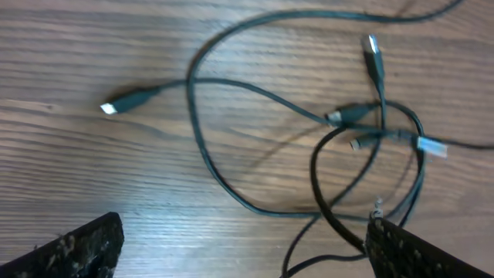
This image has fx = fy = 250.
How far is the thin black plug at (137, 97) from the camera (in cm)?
17.2
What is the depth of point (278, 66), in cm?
20.6
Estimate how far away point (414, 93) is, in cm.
25.0
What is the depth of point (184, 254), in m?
0.229
